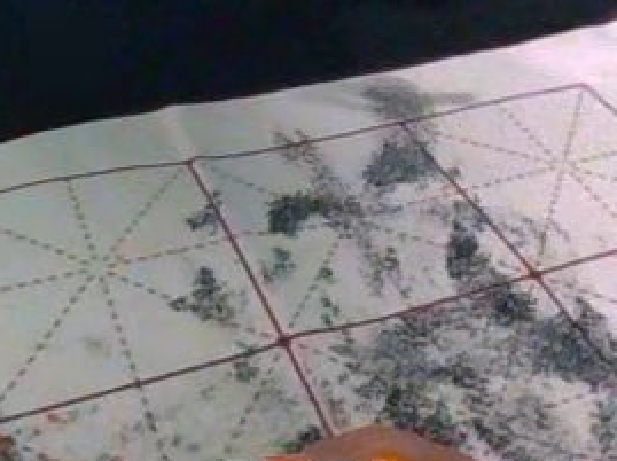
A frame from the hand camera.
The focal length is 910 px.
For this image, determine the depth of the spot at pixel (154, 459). 0.261m
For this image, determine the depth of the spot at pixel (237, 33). 0.440m
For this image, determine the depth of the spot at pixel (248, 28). 0.445m
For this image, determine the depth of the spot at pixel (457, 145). 0.389m
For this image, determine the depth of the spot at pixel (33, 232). 0.323m
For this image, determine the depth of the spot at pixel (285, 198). 0.353m
